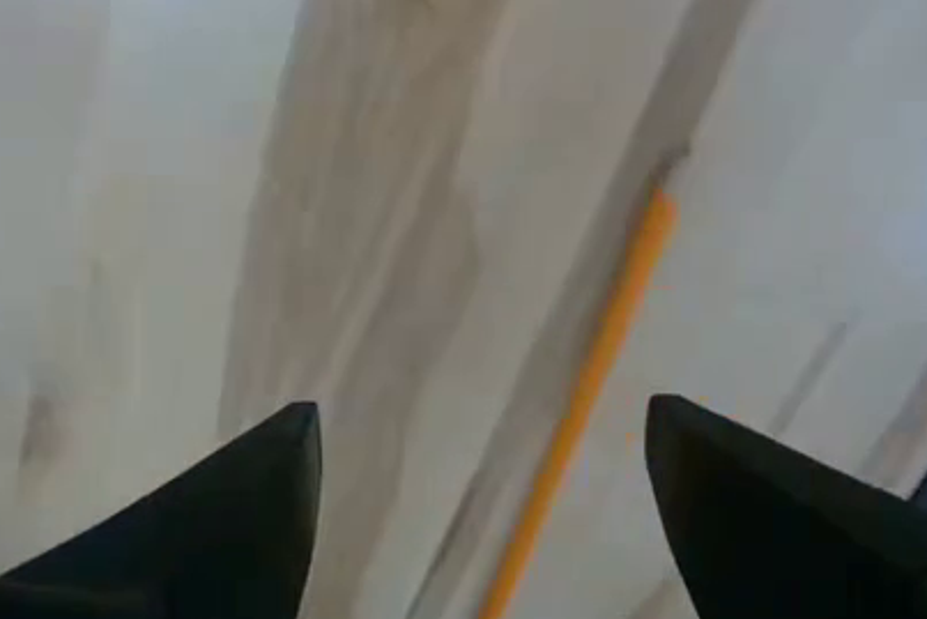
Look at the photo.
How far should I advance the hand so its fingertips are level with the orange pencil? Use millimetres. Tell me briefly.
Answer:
Still 106 mm.
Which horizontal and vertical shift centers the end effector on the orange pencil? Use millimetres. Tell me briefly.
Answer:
About 57 mm right and 1 mm up.
